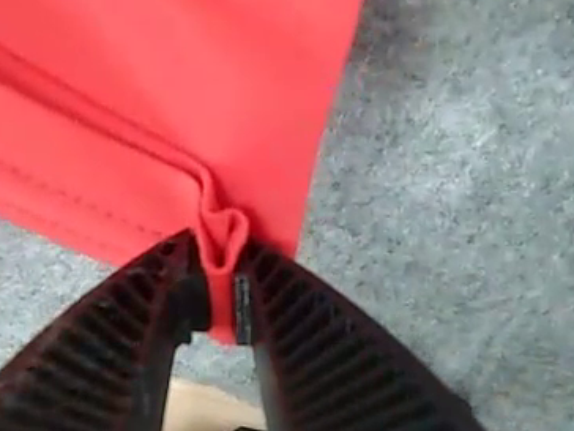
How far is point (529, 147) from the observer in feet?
0.548

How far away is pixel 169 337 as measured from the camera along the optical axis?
0.362ft

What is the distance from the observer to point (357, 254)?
0.192 meters

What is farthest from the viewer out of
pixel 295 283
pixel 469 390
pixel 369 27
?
pixel 469 390

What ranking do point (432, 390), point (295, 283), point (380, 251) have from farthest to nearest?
point (380, 251) > point (295, 283) > point (432, 390)

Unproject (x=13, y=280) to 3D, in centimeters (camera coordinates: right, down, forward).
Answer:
(-7.8, 1.8, 20.5)

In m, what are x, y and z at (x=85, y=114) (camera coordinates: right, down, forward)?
(-0.046, -0.023, 0.163)

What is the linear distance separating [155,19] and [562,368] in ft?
0.497

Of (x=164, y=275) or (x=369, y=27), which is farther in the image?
(x=369, y=27)

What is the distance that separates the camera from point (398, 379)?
0.095 meters

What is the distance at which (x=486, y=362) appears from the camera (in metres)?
0.214

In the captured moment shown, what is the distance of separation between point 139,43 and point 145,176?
3.3cm

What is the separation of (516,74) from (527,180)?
0.029 meters

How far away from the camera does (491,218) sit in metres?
0.181

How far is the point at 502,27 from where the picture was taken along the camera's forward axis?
14.9cm

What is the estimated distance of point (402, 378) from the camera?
0.095 metres

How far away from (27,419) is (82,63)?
91mm

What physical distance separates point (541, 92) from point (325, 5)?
55 millimetres

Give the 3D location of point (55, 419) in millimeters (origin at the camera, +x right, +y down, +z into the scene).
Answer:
(-28, 24, 88)

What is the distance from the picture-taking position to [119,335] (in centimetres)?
10.2

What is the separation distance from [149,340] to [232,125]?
6.6 centimetres
